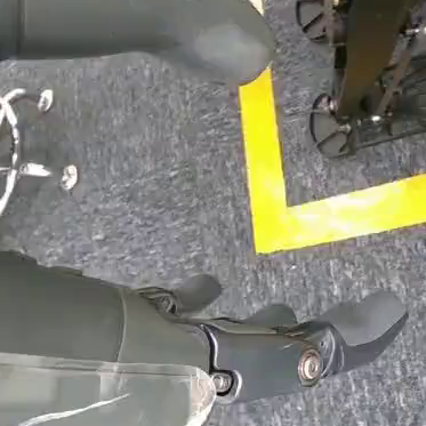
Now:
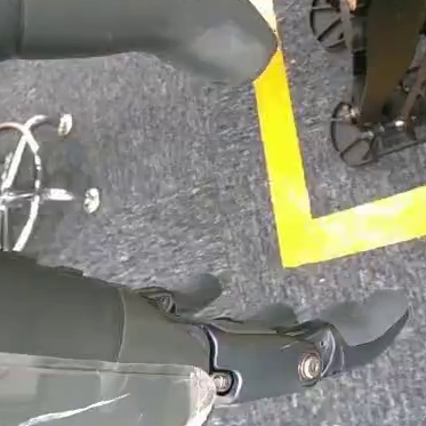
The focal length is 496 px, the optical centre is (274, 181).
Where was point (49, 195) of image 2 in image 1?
[26, 170]
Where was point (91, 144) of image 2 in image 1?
[71, 121]
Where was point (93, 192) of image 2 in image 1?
[71, 169]
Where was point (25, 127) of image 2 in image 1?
[4, 100]
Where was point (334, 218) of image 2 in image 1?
[308, 207]
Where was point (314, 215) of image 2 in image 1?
[289, 203]
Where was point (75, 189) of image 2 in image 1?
[53, 165]
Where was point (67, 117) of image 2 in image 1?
[48, 92]
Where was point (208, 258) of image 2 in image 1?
[183, 241]
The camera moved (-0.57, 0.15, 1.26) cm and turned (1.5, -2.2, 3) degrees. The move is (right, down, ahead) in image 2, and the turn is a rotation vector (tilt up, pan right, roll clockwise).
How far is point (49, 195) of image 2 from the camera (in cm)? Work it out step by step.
Match in image 1: (26, 170)
Lens distortion: small
Without the rotation = (26, 170) rotated by (-1.5, 2.2, -3) degrees = (49, 195)
Shift in x = 49 − 49 = 0 px, too small to triangulate
Depth ≈ 102.8 cm
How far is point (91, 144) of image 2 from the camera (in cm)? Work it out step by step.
Match in image 1: (71, 121)
Lens distortion: small
Without the rotation = (71, 121) rotated by (-1.5, 2.2, -3) degrees = (91, 145)
Shift in y = 145 − 144 = 1 px, too small to triangulate
Depth ≈ 104.3 cm
